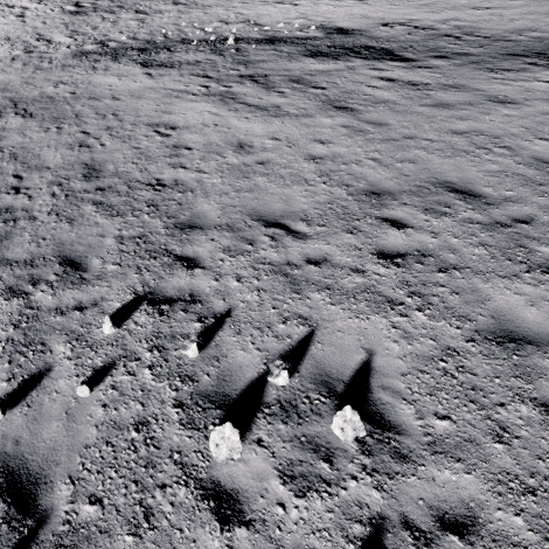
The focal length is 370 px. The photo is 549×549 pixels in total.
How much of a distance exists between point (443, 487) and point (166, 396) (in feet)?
11.0

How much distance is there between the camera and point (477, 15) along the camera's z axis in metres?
21.2

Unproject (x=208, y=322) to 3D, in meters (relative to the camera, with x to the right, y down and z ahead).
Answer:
(-1.07, 0.76, 5.84)

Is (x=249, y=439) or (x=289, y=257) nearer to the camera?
(x=249, y=439)

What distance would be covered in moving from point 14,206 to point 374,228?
27.5 ft

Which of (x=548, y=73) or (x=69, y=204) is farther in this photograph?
(x=548, y=73)

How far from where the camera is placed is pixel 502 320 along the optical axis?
5.80 m

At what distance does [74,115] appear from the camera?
12956mm

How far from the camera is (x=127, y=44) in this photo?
21.3 m

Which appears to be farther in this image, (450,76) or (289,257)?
(450,76)

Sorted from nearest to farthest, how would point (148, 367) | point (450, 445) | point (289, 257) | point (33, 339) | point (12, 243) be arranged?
1. point (450, 445)
2. point (148, 367)
3. point (33, 339)
4. point (289, 257)
5. point (12, 243)

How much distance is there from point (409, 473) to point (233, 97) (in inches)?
519

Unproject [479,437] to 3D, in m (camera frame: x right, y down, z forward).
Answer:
(2.31, 1.86, 4.54)

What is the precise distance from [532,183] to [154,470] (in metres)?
9.13

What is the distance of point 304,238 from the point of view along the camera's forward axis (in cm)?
735

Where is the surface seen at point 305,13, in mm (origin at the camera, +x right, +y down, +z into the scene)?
(1975, -17643, 25275)

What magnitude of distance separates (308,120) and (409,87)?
14.5ft

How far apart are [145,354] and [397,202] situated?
19.5 ft

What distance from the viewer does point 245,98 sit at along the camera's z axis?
13.5 metres

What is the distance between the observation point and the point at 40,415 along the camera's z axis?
4713 mm

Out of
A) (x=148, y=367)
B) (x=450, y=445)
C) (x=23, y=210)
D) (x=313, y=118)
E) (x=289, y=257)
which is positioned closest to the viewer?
(x=450, y=445)

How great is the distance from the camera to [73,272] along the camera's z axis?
6.75 m

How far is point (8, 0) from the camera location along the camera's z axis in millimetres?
30007
